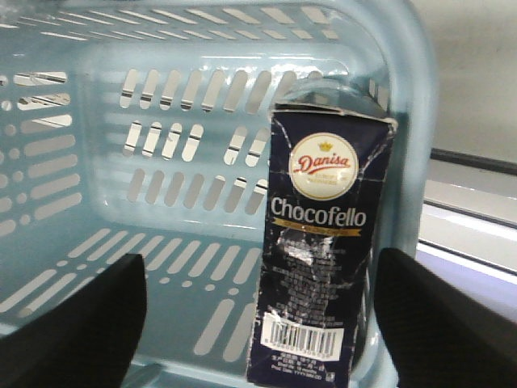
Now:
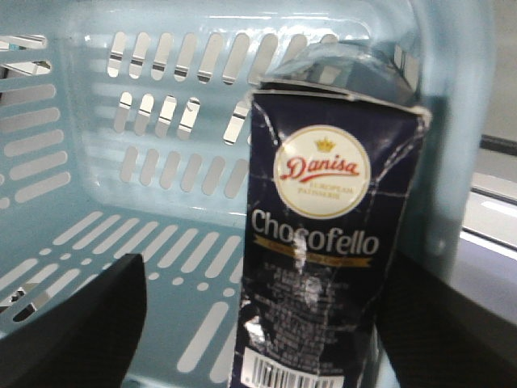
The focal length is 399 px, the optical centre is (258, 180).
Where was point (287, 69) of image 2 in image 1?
[294, 96]
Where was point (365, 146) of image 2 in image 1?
[353, 146]
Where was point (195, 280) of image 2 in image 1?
[203, 283]
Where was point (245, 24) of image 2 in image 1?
[244, 63]
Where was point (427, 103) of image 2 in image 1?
[395, 117]
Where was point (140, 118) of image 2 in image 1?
[148, 143]
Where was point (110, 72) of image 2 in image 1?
[122, 103]
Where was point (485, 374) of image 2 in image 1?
on the gripper
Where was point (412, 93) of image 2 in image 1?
[384, 111]
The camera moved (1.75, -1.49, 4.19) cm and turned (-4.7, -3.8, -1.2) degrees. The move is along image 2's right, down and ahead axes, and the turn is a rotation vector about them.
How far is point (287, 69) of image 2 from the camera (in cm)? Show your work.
Same point in image 1: (294, 96)
Lens distortion: small
Without the rotation = (294, 96) rotated by (4.7, 3.8, 1.2) degrees = (324, 61)
Disparity in x = 324 - 287 = 37 px
Pixels from centre = 324 - 258 = 66 px
Depth = (focal length * move right - pixels from centre * move ahead) / disparity = (399 * 1.75 - 66 * 4.19) / 37 = (698.25 - 276.54) / 37 = 421.71 / 37 = 11.4 cm
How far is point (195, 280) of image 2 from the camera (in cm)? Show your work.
Same point in image 1: (203, 283)
Lens distortion: small
Without the rotation = (203, 283) rotated by (4.7, 3.8, 1.2) degrees = (229, 247)
Disparity in x = 229 - 195 = 34 px
Pixels from centre = 229 - 258 = -29 px
Depth = (focal length * move right - pixels from centre * move ahead) / disparity = (399 * 1.75 - (-29) * 4.19) / 34 = (698.25 - (-121.51)) / 34 = 819.76 / 34 = 24.1 cm
